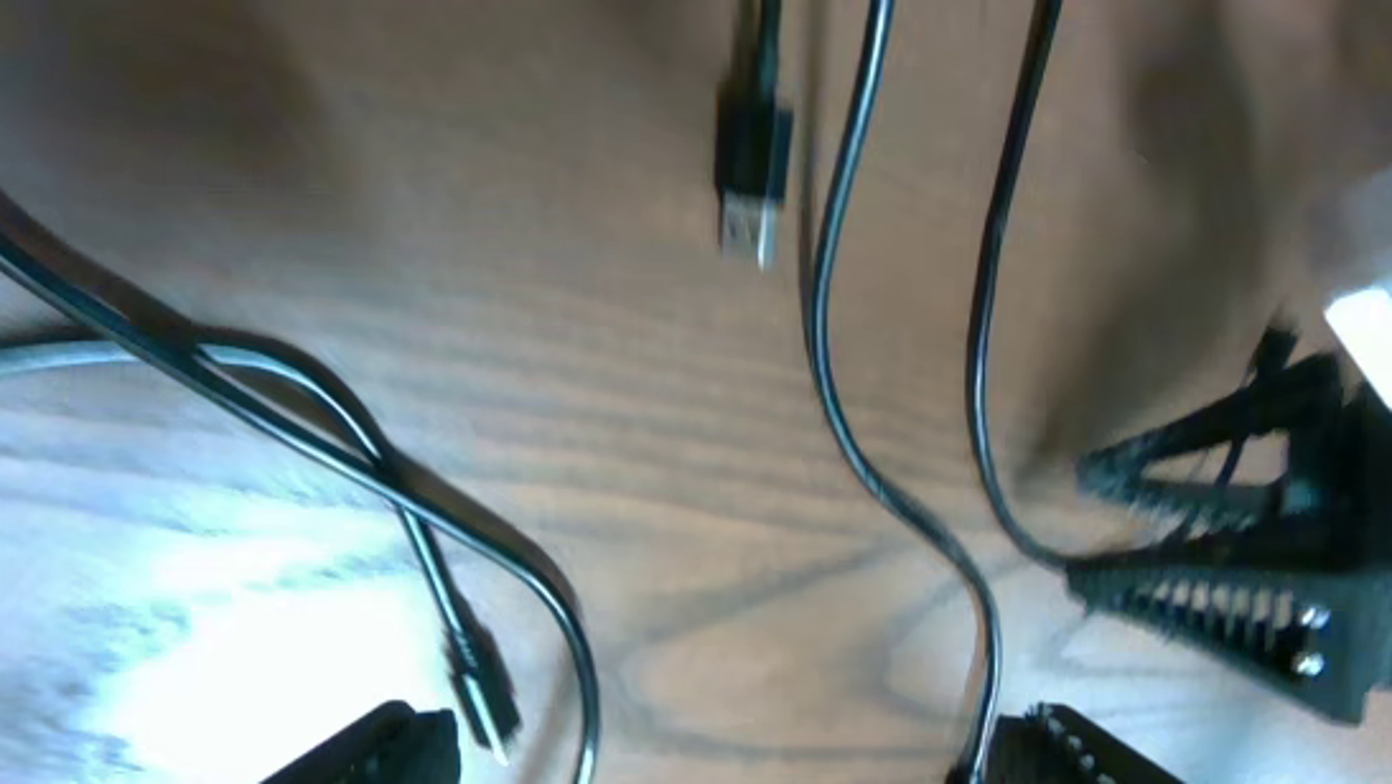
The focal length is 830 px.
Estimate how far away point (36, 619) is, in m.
0.144
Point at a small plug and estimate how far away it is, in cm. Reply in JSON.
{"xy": [479, 675], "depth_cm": 19.0}
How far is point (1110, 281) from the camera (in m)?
0.267
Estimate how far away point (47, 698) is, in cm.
14.9
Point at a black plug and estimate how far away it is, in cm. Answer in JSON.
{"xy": [757, 123], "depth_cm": 17.8}
